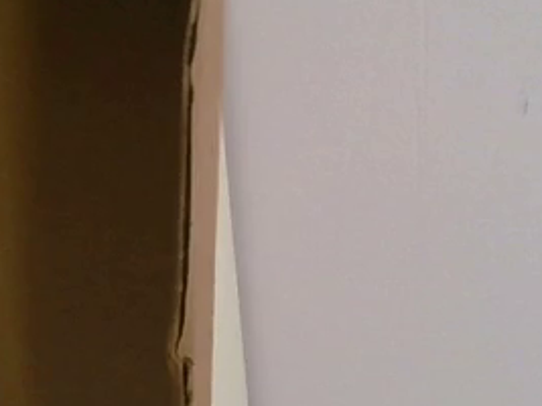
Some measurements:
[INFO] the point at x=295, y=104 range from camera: 0.482 meters
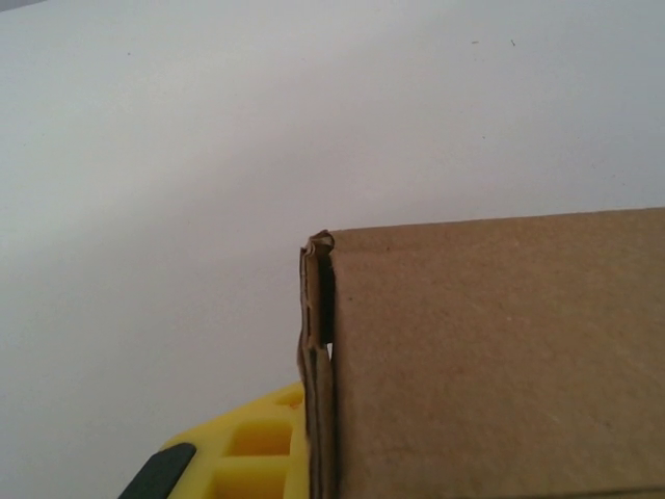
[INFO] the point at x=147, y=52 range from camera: 0.264 meters
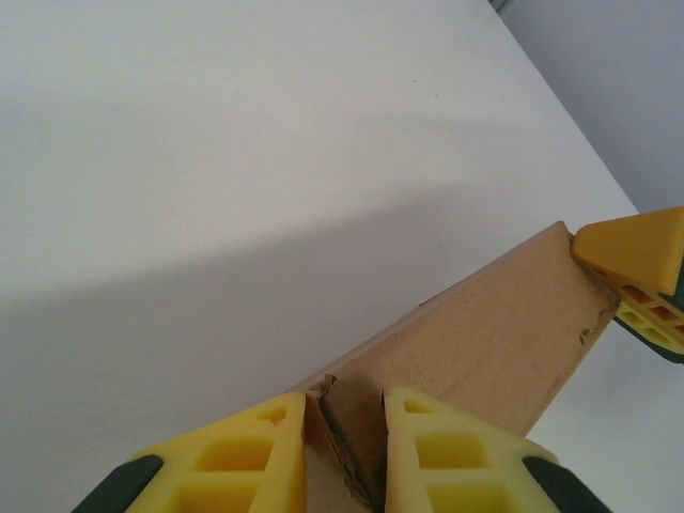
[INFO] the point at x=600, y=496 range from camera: 0.250 meters
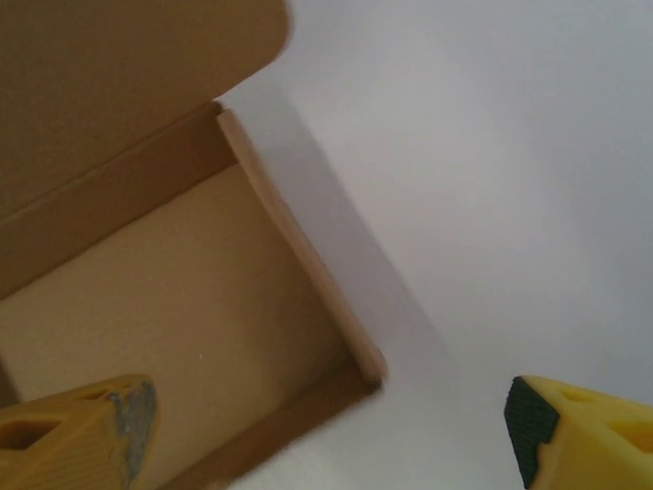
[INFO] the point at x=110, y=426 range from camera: 0.076 meters
